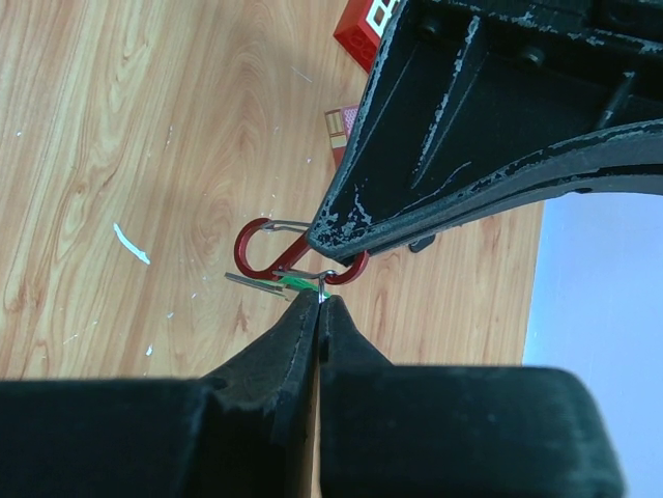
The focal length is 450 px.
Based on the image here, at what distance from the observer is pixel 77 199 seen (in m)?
0.266

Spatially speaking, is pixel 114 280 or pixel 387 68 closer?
pixel 387 68

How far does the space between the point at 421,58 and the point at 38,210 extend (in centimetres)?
23.1

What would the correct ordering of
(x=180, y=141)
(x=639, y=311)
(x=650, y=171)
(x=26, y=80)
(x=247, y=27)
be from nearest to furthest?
(x=650, y=171) → (x=26, y=80) → (x=180, y=141) → (x=247, y=27) → (x=639, y=311)

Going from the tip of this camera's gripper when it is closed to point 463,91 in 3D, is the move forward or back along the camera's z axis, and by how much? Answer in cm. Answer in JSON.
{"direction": "back", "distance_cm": 2.7}

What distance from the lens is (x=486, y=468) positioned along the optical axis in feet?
0.100

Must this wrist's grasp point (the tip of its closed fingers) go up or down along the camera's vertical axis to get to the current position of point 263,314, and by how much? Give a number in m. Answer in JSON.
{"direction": "down", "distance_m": 0.036}

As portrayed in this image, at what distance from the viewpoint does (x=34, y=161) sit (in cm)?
25.1

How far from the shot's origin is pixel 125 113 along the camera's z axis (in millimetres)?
282

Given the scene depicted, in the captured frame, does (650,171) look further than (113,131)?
No

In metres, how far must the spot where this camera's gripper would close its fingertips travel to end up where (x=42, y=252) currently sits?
0.194

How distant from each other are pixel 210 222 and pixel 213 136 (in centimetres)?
6.2

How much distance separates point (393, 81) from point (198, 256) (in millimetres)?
226

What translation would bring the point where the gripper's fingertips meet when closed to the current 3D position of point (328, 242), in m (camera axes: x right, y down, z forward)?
(0.003, -0.019, -0.011)

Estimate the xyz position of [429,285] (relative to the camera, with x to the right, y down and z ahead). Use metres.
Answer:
(0.111, 0.042, 0.504)

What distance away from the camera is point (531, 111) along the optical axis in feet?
0.378

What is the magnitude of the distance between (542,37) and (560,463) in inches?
4.13

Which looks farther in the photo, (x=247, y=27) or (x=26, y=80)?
(x=247, y=27)

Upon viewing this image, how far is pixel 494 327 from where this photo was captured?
61.1cm

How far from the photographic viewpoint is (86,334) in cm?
27.3

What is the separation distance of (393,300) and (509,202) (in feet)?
1.113

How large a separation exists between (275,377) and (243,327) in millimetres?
277

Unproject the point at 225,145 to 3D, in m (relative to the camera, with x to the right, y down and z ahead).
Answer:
(-0.078, -0.076, 0.329)

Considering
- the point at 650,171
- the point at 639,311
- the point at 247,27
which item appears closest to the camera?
the point at 650,171

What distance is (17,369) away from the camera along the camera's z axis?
0.821ft

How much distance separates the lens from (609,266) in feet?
2.071

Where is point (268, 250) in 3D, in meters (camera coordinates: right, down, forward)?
(-0.050, 0.001, 0.358)
